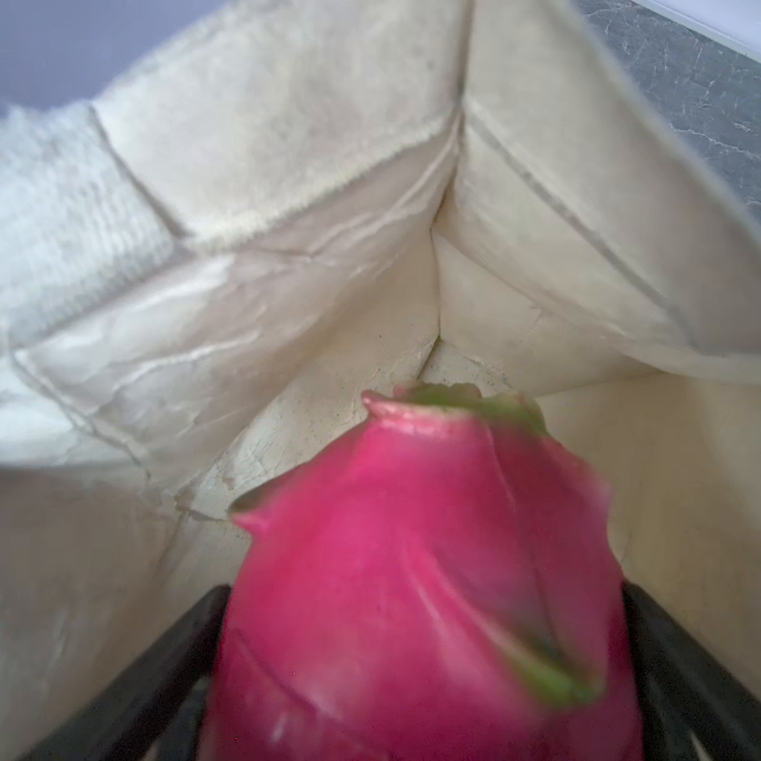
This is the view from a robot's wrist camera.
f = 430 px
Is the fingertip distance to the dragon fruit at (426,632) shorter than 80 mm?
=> Yes.
